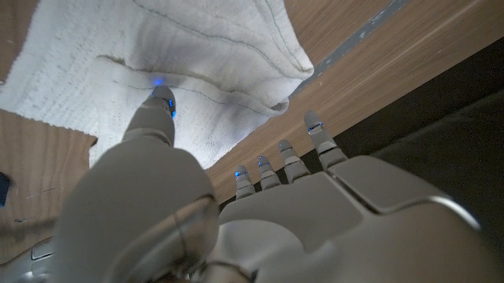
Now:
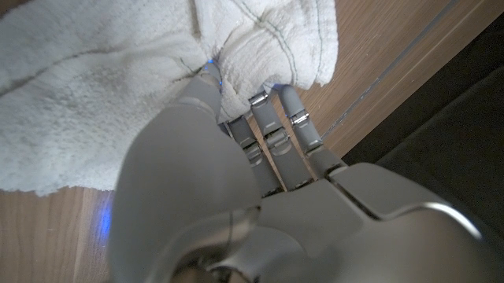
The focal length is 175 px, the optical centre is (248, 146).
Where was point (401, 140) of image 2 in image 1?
[391, 110]
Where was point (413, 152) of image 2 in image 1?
[400, 127]
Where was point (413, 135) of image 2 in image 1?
[409, 106]
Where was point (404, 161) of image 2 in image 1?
[386, 137]
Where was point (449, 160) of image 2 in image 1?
[442, 145]
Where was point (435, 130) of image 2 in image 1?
[439, 103]
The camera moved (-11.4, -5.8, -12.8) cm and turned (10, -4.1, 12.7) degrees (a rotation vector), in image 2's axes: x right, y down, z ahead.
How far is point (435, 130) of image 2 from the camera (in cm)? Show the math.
In image 1: (439, 103)
Lens distortion: small
Without the rotation = (439, 103) rotated by (-10, 4.1, -12.7) degrees = (446, 89)
Parallax in y = 89 - 130 = -41 px
Pixels from centre = 89 - 146 = -57 px
Depth = (focal length * move down - pixels from centre * move ahead) / parallax = (175 * (-5.8) - (-57) * (-12.8)) / (-41) = (-1015 - 729.6) / (-41) = -1744.6 / (-41) = 42.6 cm
